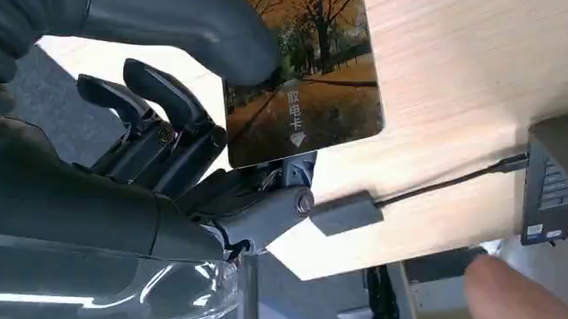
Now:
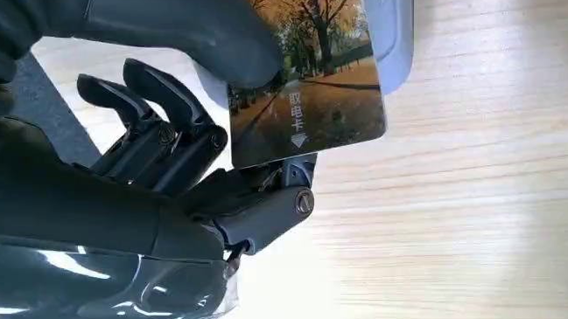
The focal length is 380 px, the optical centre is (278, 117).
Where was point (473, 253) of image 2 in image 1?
[388, 75]
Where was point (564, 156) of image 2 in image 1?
out of view
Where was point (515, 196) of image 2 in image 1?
[401, 12]
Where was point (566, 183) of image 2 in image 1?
out of view
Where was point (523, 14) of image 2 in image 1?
out of view
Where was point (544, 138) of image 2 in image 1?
out of view
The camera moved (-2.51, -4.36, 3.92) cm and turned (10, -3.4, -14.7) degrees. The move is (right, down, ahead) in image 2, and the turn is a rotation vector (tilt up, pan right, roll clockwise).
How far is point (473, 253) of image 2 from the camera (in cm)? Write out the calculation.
Match in image 1: (388, 75)
Lens distortion: small
Corrected for the turn = (388, 75) rotated by (-10, 3.4, 14.7) degrees = (412, 174)
Disparity in y = 174 - 253 = -79 px
Pixels from centre = 174 - 117 = 57 px
Depth = (focal length * move down - pixels from centre * move ahead) / disparity = (380 * (-4.36) - 57 * 3.92) / (-79) = (-1656.8 - 223.44) / (-79) = -1880.24 / (-79) = 23.8 cm
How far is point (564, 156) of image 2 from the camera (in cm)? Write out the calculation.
Match in image 1: out of view, so can't triangulate
Estimated depth ≈ 18.1 cm
